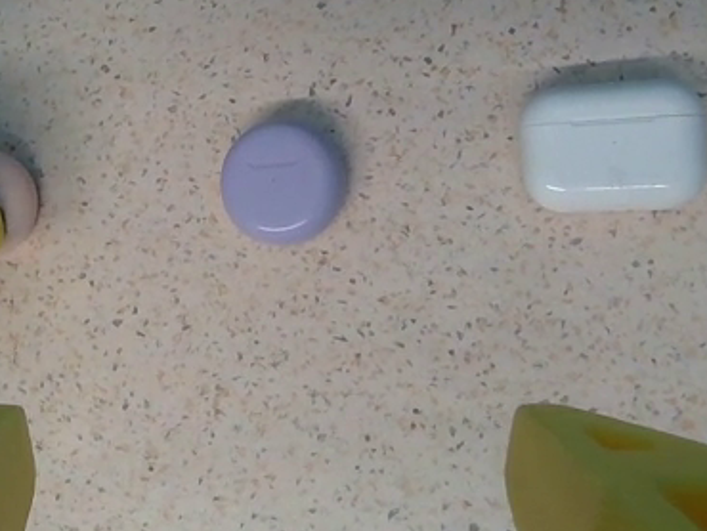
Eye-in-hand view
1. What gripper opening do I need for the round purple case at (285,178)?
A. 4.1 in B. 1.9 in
B. 1.9 in
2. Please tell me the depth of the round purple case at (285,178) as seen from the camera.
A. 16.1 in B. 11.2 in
B. 11.2 in
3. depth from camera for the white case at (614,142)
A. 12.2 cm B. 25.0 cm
B. 25.0 cm
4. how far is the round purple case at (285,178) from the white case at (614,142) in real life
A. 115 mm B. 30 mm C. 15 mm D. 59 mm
A. 115 mm
